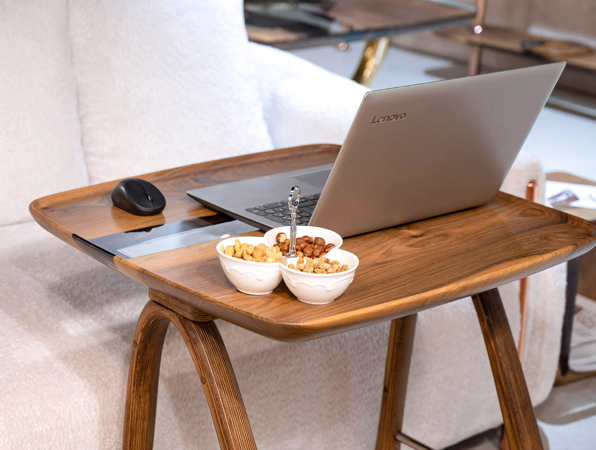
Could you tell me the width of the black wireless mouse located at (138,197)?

About 0.06 m across.

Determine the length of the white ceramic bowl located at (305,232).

Maybe 0.11 m.

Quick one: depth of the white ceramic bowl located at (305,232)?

Roughly 1.58 m from the viewpoint.

